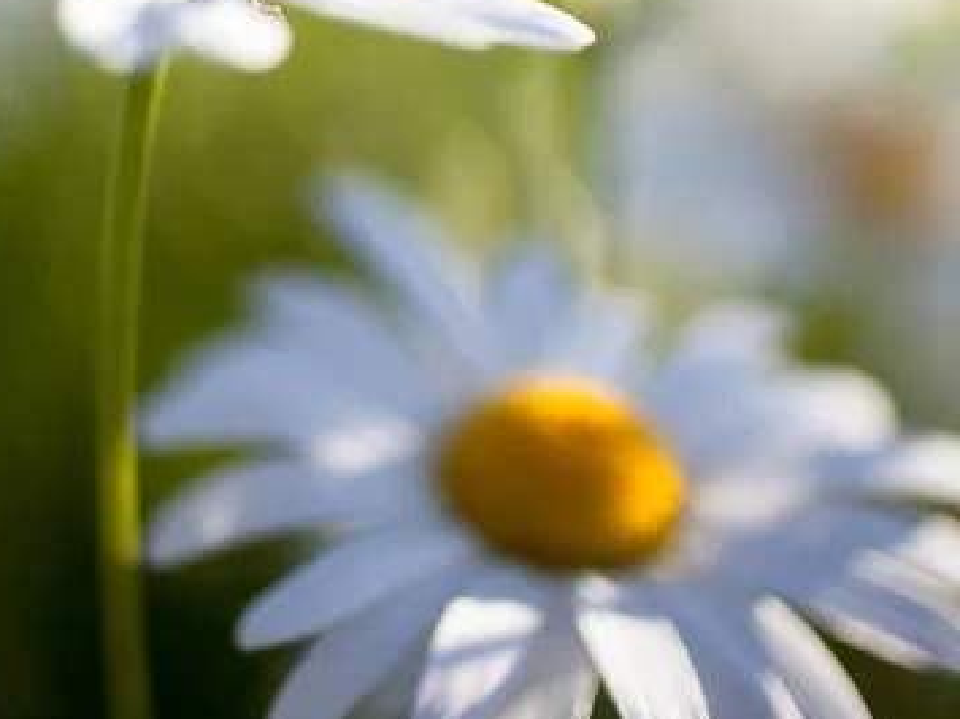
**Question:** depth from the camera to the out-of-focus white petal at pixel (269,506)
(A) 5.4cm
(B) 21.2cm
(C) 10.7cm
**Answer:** B

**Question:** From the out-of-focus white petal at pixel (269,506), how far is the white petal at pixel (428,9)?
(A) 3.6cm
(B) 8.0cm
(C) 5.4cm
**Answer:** C

